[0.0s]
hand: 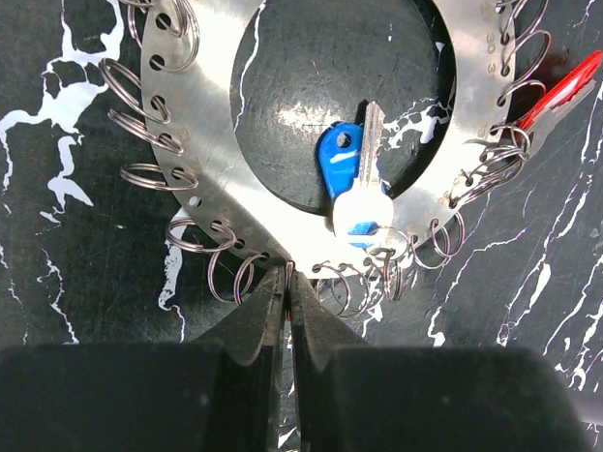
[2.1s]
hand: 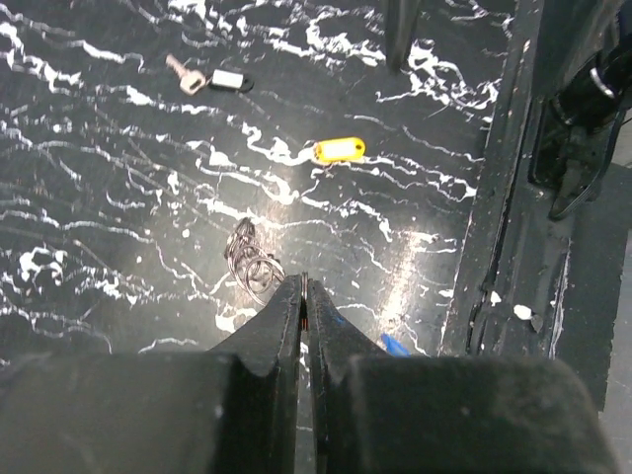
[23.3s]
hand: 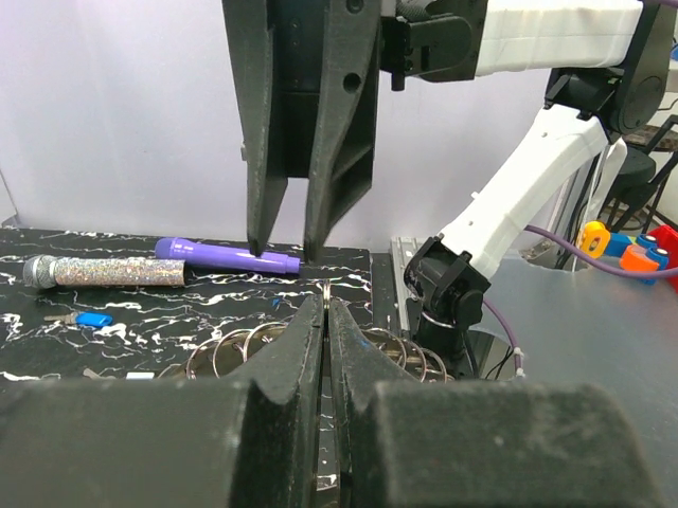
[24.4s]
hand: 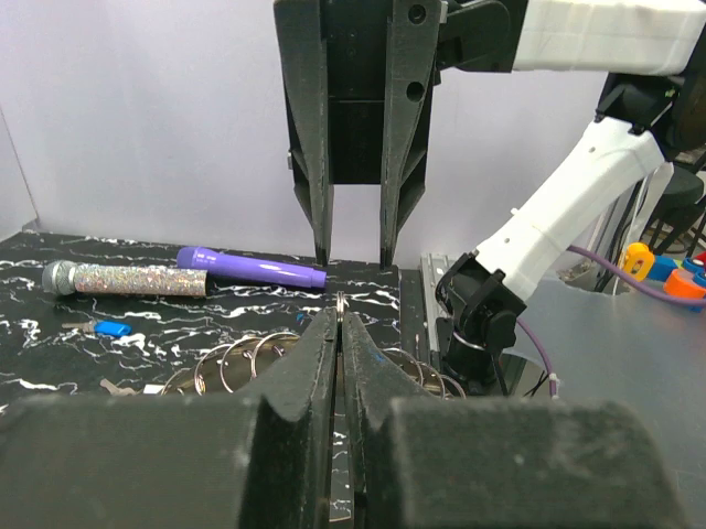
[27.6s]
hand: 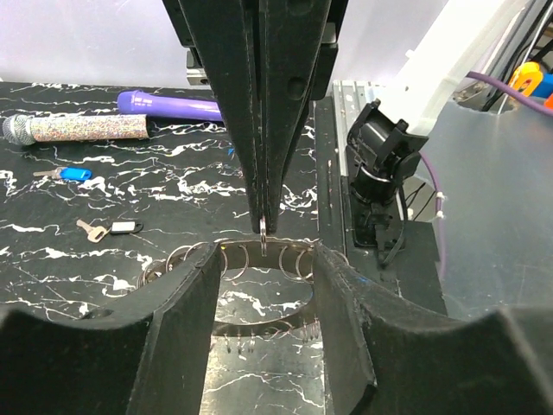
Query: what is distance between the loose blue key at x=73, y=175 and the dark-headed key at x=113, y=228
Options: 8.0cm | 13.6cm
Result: 13.6cm
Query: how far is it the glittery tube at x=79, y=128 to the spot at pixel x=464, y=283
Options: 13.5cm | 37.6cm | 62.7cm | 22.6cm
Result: 62.7cm
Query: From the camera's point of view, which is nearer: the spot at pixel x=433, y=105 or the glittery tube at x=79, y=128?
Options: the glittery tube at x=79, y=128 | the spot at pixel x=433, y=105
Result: the spot at pixel x=433, y=105
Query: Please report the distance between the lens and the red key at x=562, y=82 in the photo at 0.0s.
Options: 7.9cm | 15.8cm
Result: 15.8cm
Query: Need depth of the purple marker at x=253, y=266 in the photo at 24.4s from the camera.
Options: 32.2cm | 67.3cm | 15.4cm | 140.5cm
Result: 67.3cm
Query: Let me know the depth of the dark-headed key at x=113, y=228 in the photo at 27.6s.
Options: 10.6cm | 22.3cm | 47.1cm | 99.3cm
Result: 47.1cm
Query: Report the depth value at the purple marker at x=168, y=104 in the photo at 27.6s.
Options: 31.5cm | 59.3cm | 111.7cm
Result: 59.3cm
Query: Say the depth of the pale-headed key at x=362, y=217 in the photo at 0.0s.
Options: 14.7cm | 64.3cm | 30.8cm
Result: 14.7cm
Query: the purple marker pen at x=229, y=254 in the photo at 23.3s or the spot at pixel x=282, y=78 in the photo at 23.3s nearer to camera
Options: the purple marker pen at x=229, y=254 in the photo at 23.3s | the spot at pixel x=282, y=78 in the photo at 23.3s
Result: the spot at pixel x=282, y=78 in the photo at 23.3s
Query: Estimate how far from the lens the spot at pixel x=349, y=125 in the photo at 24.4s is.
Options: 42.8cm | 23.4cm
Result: 23.4cm
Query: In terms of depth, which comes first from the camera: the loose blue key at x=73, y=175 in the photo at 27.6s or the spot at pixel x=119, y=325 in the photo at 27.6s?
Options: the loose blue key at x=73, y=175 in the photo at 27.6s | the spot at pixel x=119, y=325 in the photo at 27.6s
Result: the spot at pixel x=119, y=325 in the photo at 27.6s
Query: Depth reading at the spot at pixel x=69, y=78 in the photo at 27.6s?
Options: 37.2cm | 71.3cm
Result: 71.3cm
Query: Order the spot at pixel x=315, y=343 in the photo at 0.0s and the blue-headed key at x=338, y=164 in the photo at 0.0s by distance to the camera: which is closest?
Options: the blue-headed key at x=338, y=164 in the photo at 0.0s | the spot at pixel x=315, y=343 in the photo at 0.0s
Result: the spot at pixel x=315, y=343 in the photo at 0.0s
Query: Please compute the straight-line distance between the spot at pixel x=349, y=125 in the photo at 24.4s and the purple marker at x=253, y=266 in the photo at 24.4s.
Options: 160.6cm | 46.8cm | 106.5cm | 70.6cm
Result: 46.8cm
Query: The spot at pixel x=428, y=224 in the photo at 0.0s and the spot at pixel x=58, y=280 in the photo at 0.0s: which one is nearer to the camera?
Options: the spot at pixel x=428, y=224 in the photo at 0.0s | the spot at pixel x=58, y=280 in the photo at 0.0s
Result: the spot at pixel x=58, y=280 in the photo at 0.0s
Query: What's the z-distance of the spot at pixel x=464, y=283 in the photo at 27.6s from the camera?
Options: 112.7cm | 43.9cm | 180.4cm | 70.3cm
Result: 43.9cm
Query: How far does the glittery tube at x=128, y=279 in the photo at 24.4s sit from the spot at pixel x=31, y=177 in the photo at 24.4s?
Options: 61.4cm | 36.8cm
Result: 36.8cm
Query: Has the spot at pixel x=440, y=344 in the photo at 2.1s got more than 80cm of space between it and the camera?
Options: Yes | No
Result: No
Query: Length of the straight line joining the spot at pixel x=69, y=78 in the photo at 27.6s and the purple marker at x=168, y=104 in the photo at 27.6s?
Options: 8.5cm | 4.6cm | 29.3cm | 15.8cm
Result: 29.3cm
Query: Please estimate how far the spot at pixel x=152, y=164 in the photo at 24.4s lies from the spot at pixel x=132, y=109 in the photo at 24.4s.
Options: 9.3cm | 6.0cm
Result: 9.3cm
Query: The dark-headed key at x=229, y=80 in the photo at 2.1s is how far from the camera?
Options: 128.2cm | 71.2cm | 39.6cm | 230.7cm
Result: 39.6cm
